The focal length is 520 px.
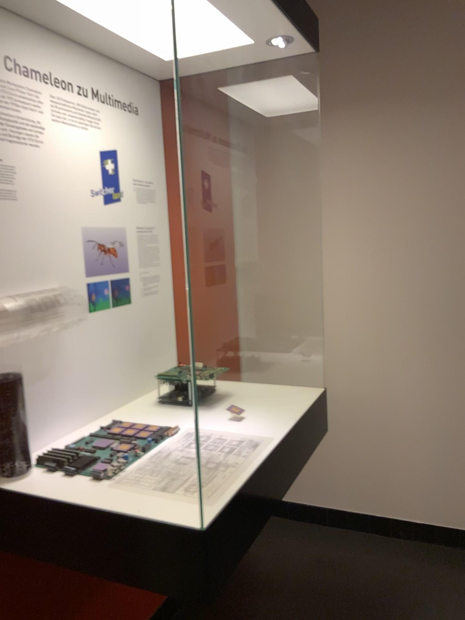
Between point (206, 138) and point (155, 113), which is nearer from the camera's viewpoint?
point (155, 113)

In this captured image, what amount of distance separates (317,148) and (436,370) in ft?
3.68

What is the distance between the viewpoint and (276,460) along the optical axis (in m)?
1.28

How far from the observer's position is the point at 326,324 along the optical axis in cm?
243

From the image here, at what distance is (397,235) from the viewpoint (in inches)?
89.1

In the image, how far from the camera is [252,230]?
2539mm

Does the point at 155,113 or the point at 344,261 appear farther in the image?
the point at 344,261

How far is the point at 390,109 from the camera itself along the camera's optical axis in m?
2.20

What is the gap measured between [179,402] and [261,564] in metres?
1.06

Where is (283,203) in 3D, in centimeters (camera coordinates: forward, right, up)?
(245, 24, 47)

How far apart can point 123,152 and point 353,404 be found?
154 centimetres

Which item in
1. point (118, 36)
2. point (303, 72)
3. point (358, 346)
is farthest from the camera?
point (358, 346)

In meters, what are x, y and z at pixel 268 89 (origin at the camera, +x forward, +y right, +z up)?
(1.81, 0.13, 0.74)

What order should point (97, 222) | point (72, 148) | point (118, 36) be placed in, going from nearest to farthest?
point (118, 36)
point (72, 148)
point (97, 222)

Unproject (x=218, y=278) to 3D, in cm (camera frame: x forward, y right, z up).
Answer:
(240, -6, 11)

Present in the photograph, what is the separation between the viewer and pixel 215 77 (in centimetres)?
195

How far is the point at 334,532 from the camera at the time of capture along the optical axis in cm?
244

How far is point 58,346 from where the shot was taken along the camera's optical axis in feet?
4.60

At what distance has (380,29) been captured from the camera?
7.21ft

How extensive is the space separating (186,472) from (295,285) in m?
1.46

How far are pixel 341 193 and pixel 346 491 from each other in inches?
55.4

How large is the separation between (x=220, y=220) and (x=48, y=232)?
1098mm

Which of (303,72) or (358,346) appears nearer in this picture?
(303,72)
